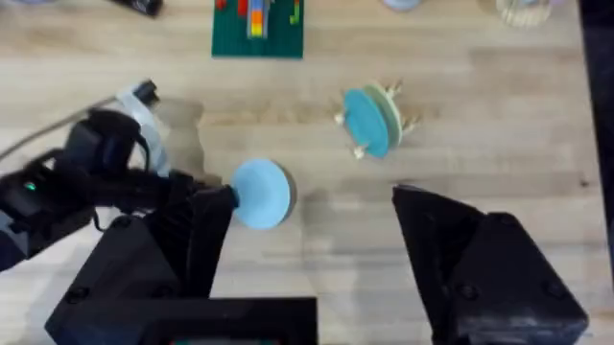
Q1. What's the depth to the light blue plate at (261, 183)? Reply in plain English.
A1. That's 583 mm.

Q2. Does the light blue plate at (261, 183) have a width larger than 160 mm?
A2. no

